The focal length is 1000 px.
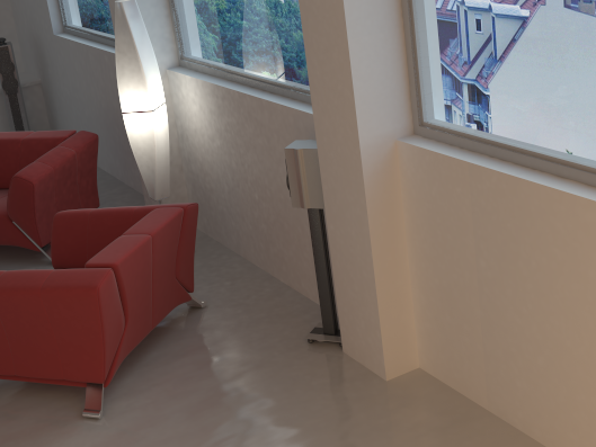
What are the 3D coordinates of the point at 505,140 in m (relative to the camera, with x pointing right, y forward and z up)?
(0.86, 4.20, 0.35)

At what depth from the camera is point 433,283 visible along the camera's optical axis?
477cm

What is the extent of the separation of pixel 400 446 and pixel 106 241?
2.20 meters

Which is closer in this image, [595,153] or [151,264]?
[595,153]

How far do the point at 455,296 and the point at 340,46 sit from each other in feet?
4.11

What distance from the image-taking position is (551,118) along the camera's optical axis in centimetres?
392

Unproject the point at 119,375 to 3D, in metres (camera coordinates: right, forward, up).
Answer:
(-0.96, 5.40, -0.82)

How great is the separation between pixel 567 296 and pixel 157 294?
2.35m

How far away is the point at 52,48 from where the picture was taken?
31.2 ft

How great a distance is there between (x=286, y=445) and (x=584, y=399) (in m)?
1.34

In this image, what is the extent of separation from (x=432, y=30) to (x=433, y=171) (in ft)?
2.05

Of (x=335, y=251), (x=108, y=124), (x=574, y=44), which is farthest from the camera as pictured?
(x=108, y=124)

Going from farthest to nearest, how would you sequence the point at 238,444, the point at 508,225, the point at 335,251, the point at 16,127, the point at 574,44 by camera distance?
1. the point at 16,127
2. the point at 335,251
3. the point at 238,444
4. the point at 508,225
5. the point at 574,44

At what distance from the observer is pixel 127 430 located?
16.0 feet

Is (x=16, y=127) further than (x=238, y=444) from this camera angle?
Yes

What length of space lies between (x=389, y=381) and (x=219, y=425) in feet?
2.85

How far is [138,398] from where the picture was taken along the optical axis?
203 inches

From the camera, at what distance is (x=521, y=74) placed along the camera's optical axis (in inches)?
157

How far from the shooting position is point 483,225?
429 cm

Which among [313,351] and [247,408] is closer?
[247,408]

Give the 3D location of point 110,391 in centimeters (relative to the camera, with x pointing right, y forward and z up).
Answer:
(-98, 525, -88)

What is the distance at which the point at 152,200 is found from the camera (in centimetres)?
745

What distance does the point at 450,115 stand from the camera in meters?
4.48
